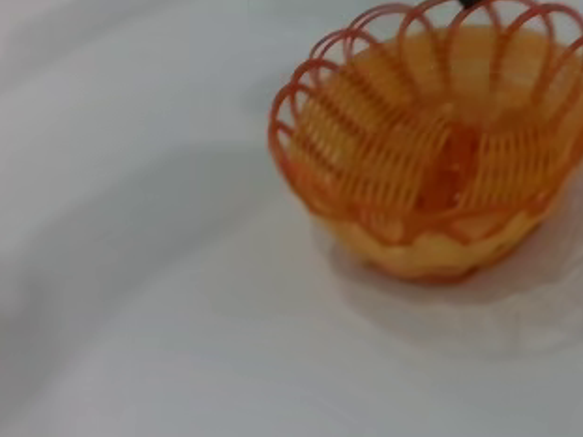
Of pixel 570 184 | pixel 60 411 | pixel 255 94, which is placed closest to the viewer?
pixel 60 411

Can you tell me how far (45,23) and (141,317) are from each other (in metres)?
0.326

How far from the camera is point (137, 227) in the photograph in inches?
18.93

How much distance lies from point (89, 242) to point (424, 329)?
15.5cm

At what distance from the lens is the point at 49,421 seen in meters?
0.385

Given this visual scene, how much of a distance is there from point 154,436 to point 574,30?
33.4 cm

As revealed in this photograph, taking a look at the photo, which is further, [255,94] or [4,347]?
[255,94]

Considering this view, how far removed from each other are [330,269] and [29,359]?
11.5cm

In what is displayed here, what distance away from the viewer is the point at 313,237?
1.494 ft

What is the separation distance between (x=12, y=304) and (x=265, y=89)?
19.0 centimetres

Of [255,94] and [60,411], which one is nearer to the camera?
[60,411]

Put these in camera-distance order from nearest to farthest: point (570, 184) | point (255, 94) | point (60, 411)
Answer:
point (60, 411) → point (570, 184) → point (255, 94)

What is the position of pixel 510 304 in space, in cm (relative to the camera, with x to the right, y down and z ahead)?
(7.8, 3.1, 40.2)

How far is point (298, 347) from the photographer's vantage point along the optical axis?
0.398 metres

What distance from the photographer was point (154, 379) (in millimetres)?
395

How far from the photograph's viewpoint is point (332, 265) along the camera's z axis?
0.437 metres

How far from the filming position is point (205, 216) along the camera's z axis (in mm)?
481

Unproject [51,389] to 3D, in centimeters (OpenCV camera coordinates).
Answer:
(-8.3, 5.9, 39.9)

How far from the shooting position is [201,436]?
1.209 feet

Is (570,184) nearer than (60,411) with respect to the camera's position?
No

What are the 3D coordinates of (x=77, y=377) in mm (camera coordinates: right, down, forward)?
(-74, 55, 403)

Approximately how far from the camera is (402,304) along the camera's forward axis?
1.347 feet

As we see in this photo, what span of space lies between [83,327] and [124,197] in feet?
0.301
